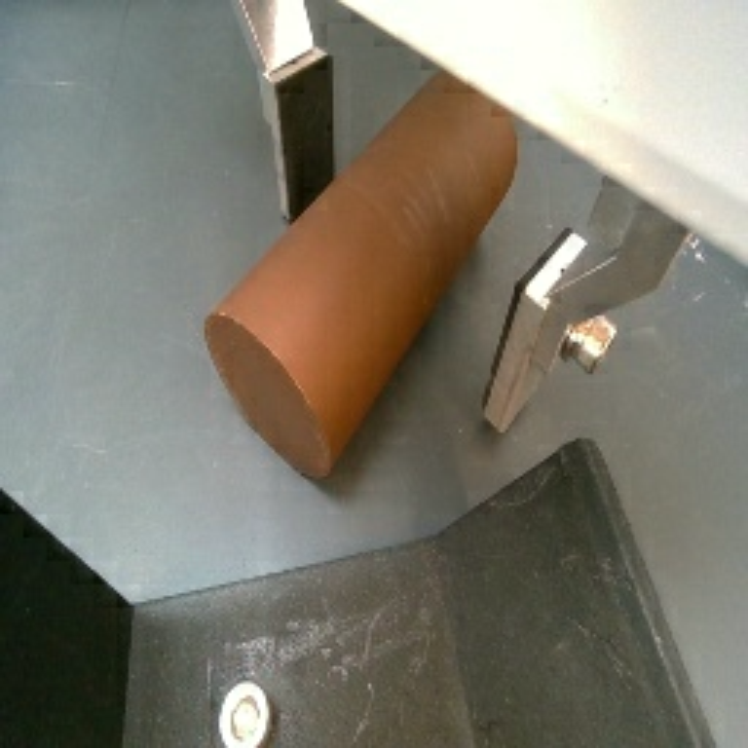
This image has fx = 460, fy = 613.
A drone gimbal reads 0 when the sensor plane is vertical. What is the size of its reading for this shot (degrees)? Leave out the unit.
55
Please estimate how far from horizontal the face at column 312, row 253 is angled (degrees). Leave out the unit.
6
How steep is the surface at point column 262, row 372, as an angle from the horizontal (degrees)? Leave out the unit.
89
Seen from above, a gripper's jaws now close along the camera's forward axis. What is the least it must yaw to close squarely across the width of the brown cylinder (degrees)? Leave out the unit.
54
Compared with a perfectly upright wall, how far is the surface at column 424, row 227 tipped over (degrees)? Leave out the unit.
49
